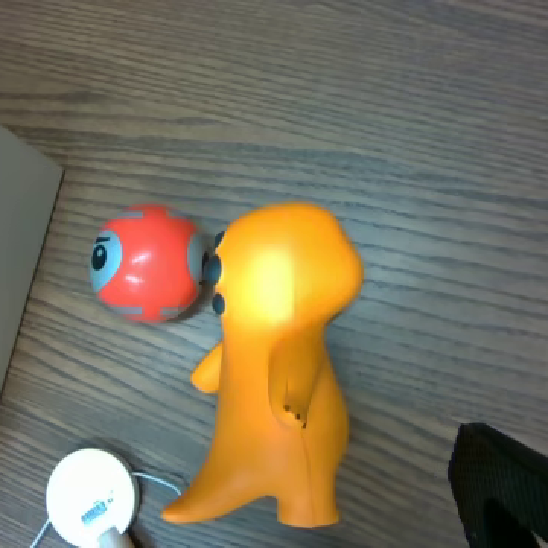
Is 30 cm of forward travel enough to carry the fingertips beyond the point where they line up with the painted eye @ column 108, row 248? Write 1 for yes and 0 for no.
1

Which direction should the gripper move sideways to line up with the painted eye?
left

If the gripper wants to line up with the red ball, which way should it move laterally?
left

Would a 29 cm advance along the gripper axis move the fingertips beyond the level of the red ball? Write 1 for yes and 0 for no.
1

